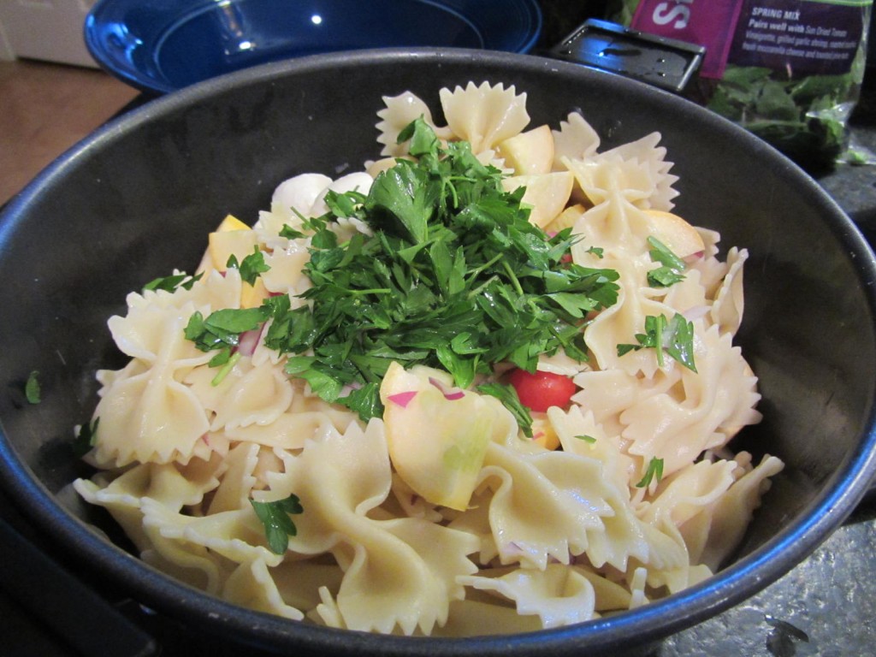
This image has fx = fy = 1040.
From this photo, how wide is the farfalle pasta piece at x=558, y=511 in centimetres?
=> 3.0
